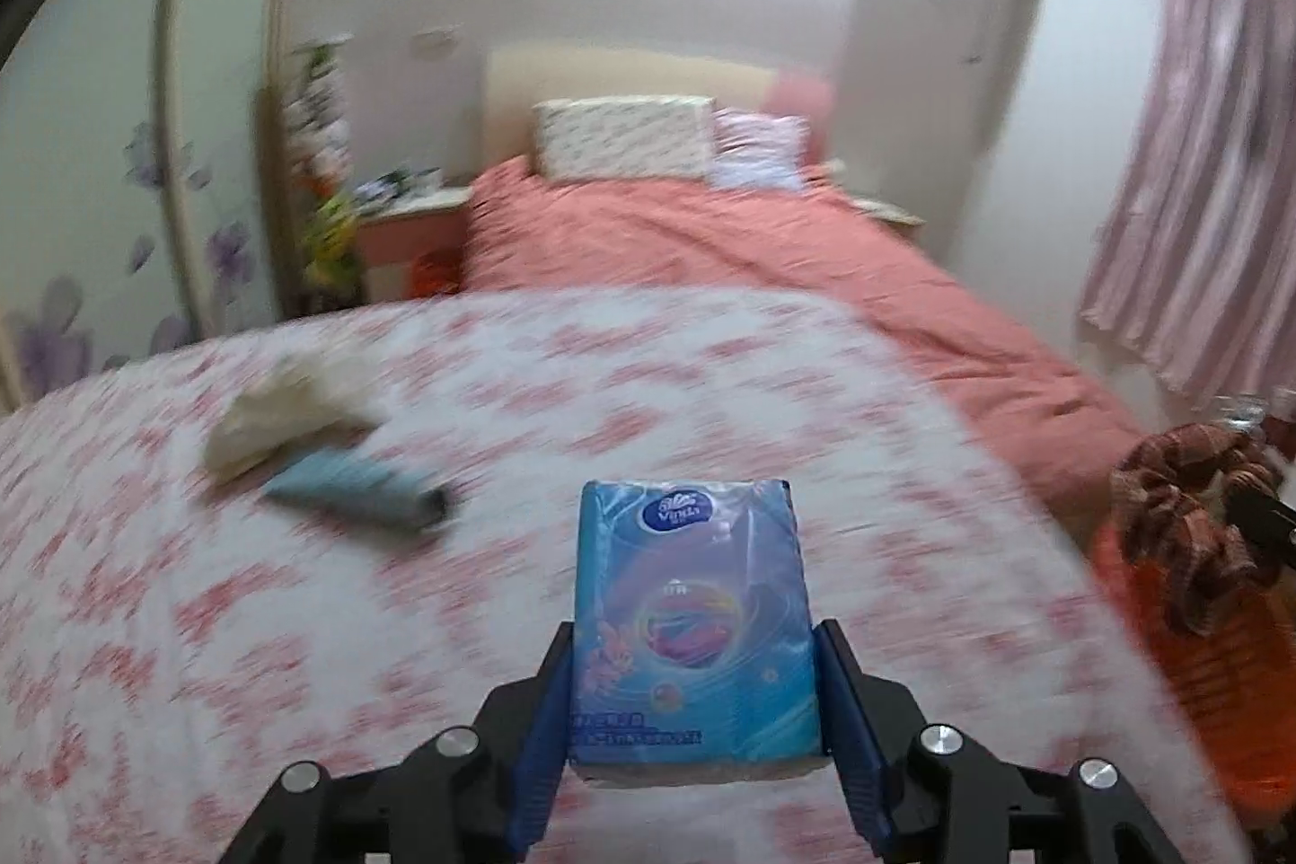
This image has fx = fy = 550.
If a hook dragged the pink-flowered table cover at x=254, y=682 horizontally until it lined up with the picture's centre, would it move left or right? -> right
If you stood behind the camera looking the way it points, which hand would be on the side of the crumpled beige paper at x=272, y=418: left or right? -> left
